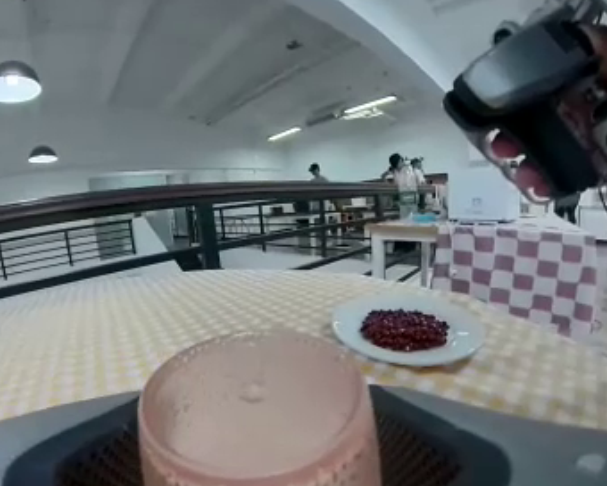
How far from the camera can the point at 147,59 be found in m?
3.582

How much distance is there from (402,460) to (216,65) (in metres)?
5.503

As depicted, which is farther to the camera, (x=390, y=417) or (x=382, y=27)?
(x=382, y=27)

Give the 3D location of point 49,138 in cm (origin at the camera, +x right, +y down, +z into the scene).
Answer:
(-511.4, -226.5, 395.0)

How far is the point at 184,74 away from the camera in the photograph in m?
4.334

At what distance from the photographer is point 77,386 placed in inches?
6.63

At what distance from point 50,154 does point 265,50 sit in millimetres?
4078

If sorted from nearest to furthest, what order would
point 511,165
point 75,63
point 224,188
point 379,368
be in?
1. point 511,165
2. point 379,368
3. point 224,188
4. point 75,63

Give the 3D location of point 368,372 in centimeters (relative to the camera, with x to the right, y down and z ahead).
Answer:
(5.5, 10.5, 20.8)

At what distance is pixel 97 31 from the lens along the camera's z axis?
8.285 feet

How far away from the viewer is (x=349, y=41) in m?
3.847

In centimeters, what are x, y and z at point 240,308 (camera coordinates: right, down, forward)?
(-8.7, 9.1, 36.1)

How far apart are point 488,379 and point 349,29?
7.489ft

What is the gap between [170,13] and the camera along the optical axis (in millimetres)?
2697

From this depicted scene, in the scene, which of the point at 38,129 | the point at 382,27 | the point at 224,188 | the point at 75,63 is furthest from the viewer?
the point at 38,129

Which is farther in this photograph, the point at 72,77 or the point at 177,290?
the point at 72,77

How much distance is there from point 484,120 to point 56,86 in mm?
6070

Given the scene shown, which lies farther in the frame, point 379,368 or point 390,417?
point 379,368

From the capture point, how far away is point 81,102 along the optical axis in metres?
4.136

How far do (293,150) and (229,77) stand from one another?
2677mm

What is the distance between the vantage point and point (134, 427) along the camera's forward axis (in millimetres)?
77

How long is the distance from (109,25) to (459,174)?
4396 mm

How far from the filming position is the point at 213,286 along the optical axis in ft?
1.534
